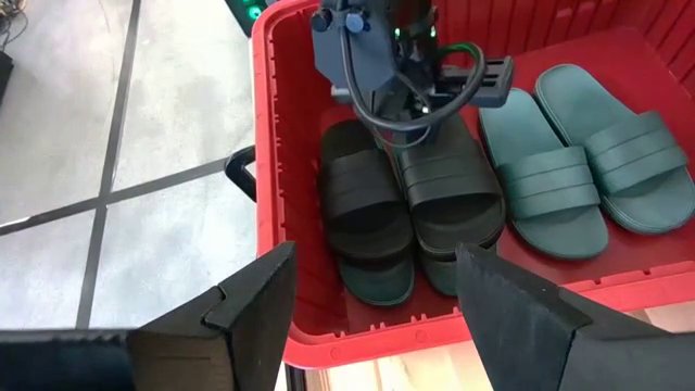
Q1. please estimate depth for the point at (x=325, y=130)
Report lengths in cm.
A1. The z-distance from the camera to the point at (x=325, y=130) is 56.7 centimeters.

Q2. distance the point at (x=71, y=312) and the point at (x=442, y=225)
Report lengths in cm.
A2. Between the point at (x=71, y=312) and the point at (x=442, y=225), the distance is 191.7 centimeters.

Q3. What is the range offset of the point at (x=19, y=201) behind the point at (x=281, y=19) in cm?
A3. Relative to the camera, the point at (x=19, y=201) is deeper than the point at (x=281, y=19) by 158.0 centimeters.

Q4. depth of the point at (x=165, y=126) relative to the point at (x=71, y=312), how much more
Report lengths in cm.
A4. How much farther the point at (x=165, y=126) is than the point at (x=71, y=312) from the camera: 37.7 centimeters.

Q5. please estimate depth for the point at (x=609, y=125)
Report lengths in cm.
A5. Looking through the camera, the point at (x=609, y=125) is about 45.7 centimeters away.

Q6. Estimate the camera's range to the point at (x=442, y=225). Report lengths in cm.
A6. The camera depth at the point at (x=442, y=225) is 37.9 centimeters.

